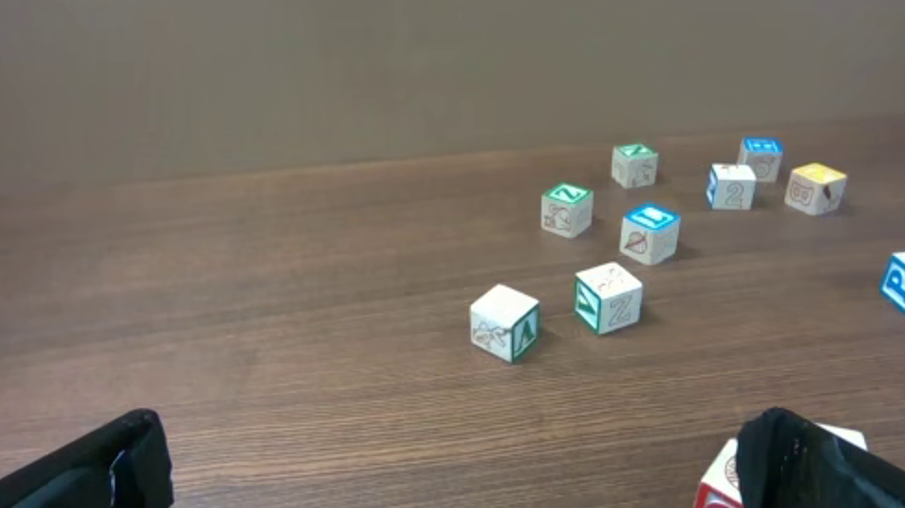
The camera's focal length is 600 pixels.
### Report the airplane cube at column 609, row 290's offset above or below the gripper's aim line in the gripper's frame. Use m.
Move the gripper 0.12 m down.

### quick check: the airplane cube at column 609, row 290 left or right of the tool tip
Right, as far as I can tell.

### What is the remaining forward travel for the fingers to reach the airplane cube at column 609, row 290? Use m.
0.23 m more.

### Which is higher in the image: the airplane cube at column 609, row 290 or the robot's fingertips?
In the image, the airplane cube at column 609, row 290 appears higher than the robot's fingertips.

